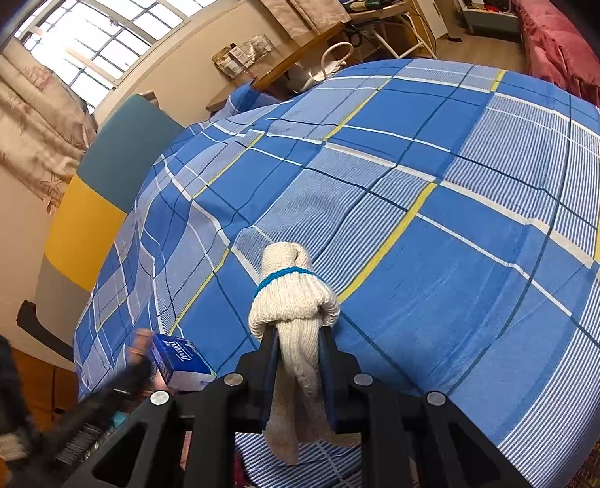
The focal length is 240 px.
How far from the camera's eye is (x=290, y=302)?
0.111 metres

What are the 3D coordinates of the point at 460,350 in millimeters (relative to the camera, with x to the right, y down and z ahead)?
(97, 60, 111)

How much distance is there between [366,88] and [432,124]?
0.157m

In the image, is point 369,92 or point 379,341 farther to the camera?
point 369,92

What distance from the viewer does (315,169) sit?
0.274 meters

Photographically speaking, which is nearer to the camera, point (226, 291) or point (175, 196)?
point (226, 291)

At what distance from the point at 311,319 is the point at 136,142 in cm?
91.9

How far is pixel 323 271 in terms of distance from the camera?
0.203 m

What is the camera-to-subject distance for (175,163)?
0.519m

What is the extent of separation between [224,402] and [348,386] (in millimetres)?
42

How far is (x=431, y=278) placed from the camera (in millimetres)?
146

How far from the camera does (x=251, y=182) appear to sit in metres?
0.336

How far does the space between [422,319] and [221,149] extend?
436 millimetres

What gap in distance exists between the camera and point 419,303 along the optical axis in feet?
0.468

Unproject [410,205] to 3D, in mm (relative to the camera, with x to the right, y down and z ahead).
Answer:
(89, -33, 183)

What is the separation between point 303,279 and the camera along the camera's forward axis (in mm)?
122

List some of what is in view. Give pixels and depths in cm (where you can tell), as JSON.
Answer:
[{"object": "blue tissue pack", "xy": [182, 361], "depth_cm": 20.6}, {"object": "bright window", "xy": [105, 43]}, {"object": "knotted white glove", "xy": [293, 304], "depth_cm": 11.1}]

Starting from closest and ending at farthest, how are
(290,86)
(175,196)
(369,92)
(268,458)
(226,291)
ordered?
(268,458) → (226,291) → (369,92) → (175,196) → (290,86)
